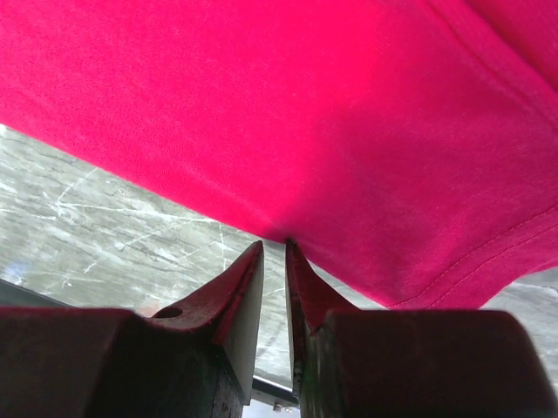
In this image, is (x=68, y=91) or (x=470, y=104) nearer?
(x=470, y=104)

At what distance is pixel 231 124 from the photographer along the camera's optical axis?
0.344ft

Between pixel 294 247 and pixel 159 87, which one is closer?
pixel 159 87

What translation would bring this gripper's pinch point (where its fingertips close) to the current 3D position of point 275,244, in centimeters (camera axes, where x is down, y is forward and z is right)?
(-0.2, 0.1, 0.1)

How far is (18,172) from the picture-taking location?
0.159 metres

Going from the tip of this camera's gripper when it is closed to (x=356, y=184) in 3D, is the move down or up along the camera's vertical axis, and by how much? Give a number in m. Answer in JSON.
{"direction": "up", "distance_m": 0.026}

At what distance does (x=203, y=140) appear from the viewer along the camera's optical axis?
112mm

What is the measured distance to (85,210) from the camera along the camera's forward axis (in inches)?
6.75

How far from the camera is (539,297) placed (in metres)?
0.136

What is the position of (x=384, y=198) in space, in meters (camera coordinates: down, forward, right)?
(-0.003, 0.112, 0.032)

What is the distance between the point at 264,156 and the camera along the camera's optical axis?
11.2 centimetres

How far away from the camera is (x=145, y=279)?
0.226 metres

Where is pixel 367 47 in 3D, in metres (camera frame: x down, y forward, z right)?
(-0.036, 0.078, 0.019)

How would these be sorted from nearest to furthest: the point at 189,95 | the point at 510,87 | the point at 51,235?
1. the point at 510,87
2. the point at 189,95
3. the point at 51,235

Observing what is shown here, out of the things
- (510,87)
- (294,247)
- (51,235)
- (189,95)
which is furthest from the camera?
(51,235)

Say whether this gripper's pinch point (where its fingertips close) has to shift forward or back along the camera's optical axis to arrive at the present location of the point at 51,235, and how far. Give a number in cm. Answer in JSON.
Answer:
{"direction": "forward", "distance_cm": 5.9}

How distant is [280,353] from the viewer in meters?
0.285

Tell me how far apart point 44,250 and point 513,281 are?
0.886 ft

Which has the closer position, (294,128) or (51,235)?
(294,128)

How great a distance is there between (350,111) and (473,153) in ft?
0.117

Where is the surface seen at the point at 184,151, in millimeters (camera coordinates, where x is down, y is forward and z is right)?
(-19, 117, -35)

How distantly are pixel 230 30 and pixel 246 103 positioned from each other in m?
0.021

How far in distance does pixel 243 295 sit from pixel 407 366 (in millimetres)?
65

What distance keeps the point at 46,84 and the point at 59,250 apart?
155mm

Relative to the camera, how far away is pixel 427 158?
97 millimetres

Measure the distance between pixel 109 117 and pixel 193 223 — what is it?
0.194ft

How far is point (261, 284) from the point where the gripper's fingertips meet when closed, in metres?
0.016
